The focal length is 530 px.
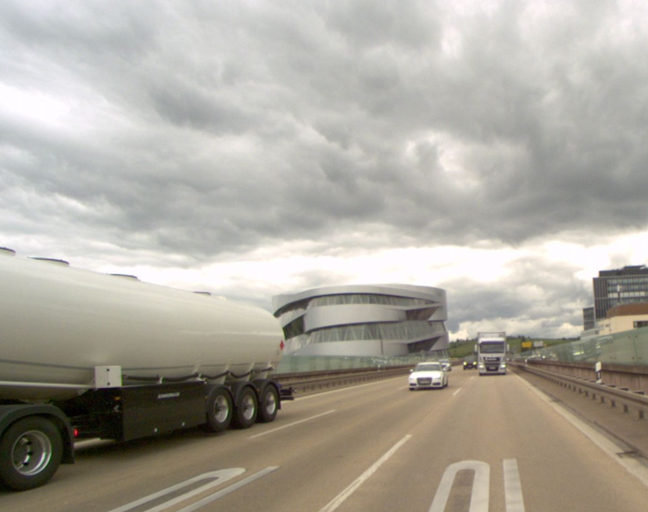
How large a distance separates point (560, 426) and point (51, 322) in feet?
31.0

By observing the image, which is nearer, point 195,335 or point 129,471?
point 129,471

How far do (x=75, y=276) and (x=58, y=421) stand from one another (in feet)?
9.29

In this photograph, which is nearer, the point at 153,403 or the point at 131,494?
the point at 131,494

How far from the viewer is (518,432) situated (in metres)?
10.4

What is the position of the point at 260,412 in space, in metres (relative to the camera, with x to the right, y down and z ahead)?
(-1.55, 4.12, 14.63)

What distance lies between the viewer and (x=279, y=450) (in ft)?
35.1

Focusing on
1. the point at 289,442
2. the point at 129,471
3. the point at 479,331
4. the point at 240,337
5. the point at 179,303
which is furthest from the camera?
the point at 479,331

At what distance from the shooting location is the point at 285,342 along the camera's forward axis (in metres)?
16.8

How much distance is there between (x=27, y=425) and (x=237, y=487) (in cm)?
278

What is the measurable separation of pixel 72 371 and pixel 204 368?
10.9 feet

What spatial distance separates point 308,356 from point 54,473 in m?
24.8

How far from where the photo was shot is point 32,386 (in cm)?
918

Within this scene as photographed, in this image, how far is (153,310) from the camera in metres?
11.5

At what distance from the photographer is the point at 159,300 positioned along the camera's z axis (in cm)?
1206

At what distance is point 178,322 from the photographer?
39.3ft

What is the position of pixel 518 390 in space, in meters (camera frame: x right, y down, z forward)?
(8.76, 5.92, 22.41)

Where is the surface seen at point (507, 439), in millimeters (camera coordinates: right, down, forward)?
(3554, 3542, 9619)

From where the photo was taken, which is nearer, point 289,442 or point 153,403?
point 153,403

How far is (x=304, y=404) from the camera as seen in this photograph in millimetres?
22115

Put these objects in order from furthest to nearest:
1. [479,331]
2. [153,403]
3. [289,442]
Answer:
[479,331] > [289,442] > [153,403]

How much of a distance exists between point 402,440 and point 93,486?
17.2 feet

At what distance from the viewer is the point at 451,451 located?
8840 mm
